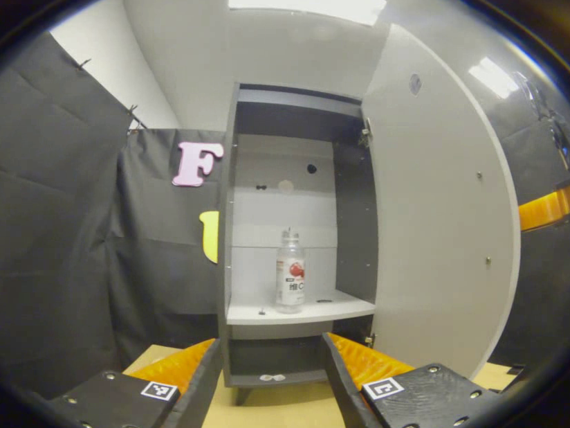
depth at the spot at pixel (286, 78) (cm) = 223.4
the spot at pixel (162, 152) distance from lens (cm) = 118.4
farthest of the cabinet door at (438, 234) and the spot at pixel (198, 296) = spot at pixel (198, 296)
viewer distance to the upright bottle at (290, 270) (cm) = 47.0
the spot at pixel (118, 180) depth from viewpoint (cm) = 97.1
less depth (the spot at pixel (324, 297) vs the spot at pixel (164, 363)) = spot at pixel (164, 363)
depth of the spot at pixel (391, 264) (cm) = 43.4
measured distance the cabinet door at (438, 234) to the spot at pixel (164, 363) (cm) = 40.2
